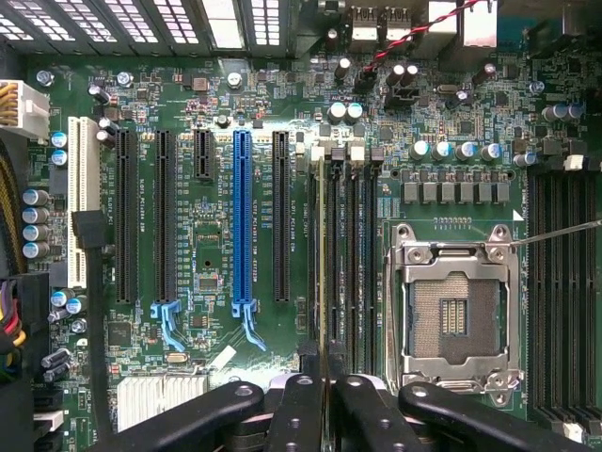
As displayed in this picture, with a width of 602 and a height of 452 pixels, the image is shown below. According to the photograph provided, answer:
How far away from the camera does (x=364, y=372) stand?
0.202 metres

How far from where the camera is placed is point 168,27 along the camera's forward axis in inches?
6.85

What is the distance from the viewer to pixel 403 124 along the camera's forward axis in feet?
0.678

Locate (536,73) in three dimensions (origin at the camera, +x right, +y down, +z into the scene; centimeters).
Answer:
(13.7, -9.0, 21.1)

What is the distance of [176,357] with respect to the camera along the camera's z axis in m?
0.200

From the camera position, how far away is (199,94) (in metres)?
0.201

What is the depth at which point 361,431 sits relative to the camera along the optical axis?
8.0 cm

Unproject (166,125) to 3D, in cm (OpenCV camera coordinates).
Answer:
(-7.2, -5.7, 20.0)

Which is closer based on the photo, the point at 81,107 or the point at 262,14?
the point at 262,14

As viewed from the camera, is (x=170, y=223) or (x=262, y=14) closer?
(x=262, y=14)

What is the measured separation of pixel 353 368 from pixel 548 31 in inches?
8.23

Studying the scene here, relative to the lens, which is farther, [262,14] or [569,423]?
[569,423]

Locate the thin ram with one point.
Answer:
(322, 255)

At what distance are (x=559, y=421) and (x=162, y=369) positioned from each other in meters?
0.214

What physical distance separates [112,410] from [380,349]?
0.149 meters

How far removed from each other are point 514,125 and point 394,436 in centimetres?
19.8

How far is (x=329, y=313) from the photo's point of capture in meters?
0.202

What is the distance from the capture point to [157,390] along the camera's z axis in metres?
0.191
